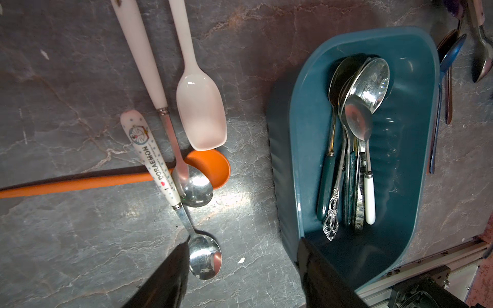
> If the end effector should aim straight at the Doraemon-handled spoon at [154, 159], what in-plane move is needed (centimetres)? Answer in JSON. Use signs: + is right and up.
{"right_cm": -7.0, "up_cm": 2.2}
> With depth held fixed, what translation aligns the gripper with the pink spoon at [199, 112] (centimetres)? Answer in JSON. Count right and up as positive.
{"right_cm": -3.8, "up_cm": 5.0}
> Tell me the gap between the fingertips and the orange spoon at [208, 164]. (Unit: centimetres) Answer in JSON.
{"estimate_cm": 8.4}
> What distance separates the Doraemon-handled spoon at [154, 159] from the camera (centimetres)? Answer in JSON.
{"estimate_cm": 13.5}
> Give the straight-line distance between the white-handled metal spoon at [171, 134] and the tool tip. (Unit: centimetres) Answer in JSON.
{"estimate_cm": 10.4}
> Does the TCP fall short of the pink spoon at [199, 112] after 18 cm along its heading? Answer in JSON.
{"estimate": false}
